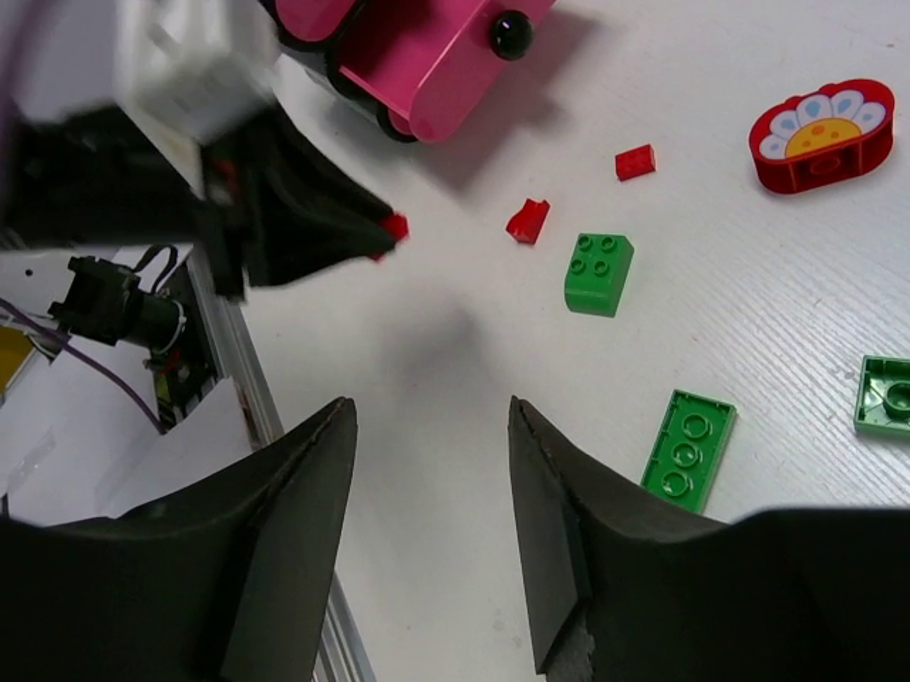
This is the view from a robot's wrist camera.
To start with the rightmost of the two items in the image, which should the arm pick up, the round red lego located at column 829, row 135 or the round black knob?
the round red lego
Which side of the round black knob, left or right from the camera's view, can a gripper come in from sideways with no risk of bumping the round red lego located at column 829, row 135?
left
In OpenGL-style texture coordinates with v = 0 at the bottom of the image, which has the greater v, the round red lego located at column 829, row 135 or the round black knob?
the round black knob
